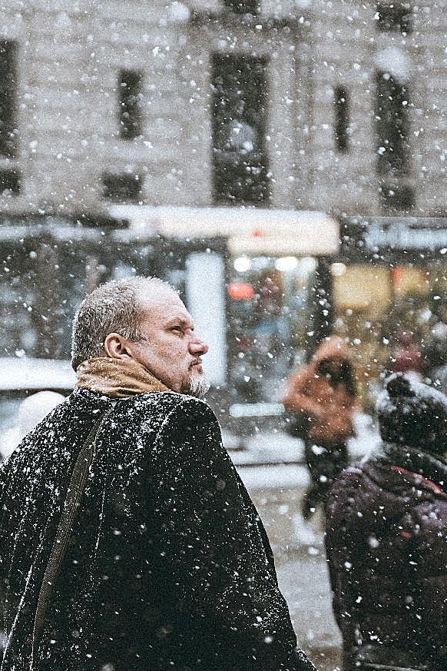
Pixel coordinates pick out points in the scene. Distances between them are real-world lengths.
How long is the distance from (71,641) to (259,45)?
31.4 metres

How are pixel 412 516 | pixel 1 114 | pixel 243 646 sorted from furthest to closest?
pixel 1 114 → pixel 412 516 → pixel 243 646

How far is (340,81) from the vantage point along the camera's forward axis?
113ft

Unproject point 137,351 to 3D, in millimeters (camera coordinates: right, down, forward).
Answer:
(-147, 27, 2936)

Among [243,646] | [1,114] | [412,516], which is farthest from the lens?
[1,114]

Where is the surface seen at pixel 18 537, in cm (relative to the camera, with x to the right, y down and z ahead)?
(-35, 34, 291)

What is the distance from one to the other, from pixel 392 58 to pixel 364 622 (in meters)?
31.2

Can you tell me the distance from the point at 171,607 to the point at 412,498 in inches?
81.8

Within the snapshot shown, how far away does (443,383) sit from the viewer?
21195 mm

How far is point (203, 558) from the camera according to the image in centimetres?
267

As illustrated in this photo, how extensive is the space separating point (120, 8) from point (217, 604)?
97.7 feet

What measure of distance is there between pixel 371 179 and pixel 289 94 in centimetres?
242

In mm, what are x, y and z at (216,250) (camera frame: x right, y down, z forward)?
(-119, -1509, 31042)

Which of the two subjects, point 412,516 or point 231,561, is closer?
point 231,561

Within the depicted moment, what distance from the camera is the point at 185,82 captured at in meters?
32.6

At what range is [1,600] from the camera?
9.94ft

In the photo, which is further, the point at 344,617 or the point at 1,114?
the point at 1,114

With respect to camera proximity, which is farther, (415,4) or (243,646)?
(415,4)

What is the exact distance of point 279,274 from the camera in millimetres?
31511

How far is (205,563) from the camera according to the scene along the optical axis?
105 inches

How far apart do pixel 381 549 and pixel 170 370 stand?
190cm

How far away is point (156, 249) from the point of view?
31.1 m

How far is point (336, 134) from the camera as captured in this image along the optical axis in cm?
3441
